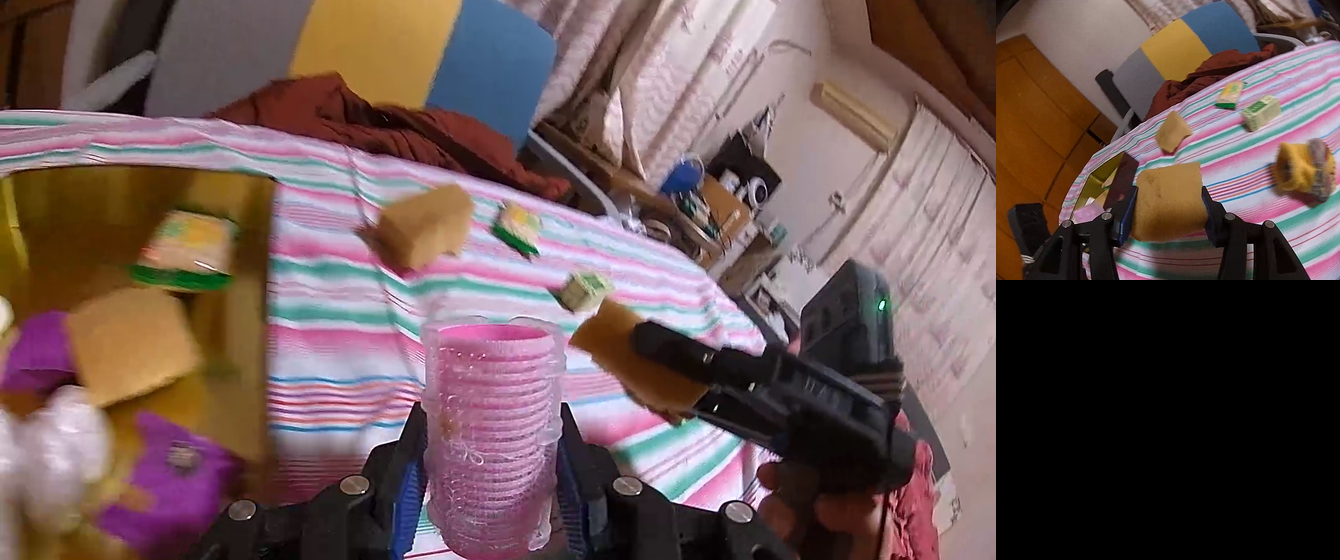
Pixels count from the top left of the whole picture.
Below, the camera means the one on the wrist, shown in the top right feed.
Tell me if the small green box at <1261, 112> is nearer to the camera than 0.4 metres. Yes.
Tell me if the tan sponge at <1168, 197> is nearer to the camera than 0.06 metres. No.
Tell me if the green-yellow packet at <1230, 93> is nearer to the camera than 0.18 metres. No.
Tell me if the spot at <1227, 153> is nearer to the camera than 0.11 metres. No.
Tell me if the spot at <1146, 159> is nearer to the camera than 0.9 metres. Yes.
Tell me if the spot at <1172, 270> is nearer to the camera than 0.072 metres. No.
